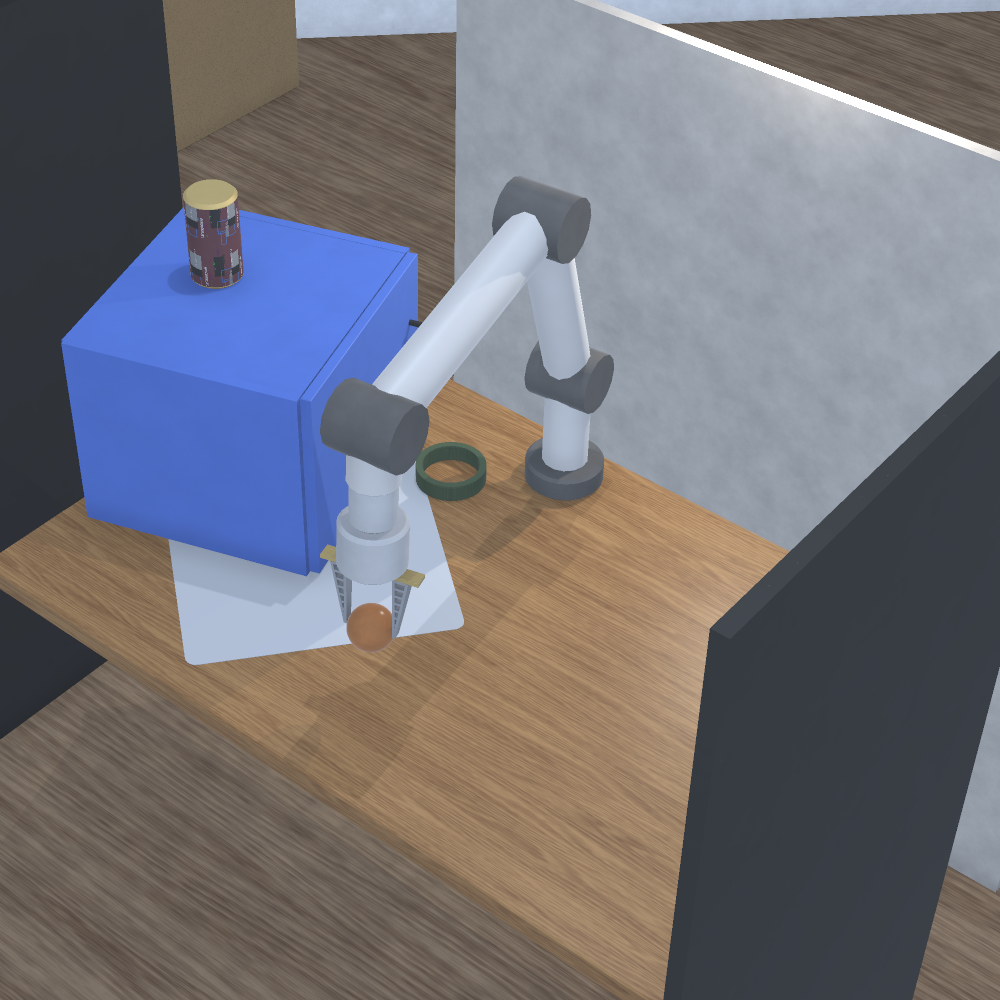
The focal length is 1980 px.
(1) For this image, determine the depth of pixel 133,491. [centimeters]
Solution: 249cm.
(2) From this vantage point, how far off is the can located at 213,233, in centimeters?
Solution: 240cm.
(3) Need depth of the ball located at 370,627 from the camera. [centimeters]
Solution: 224cm.
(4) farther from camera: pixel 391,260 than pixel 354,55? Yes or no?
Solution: No.
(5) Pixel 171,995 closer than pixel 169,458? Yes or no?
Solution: No.
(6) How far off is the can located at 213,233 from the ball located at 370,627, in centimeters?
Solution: 53cm.
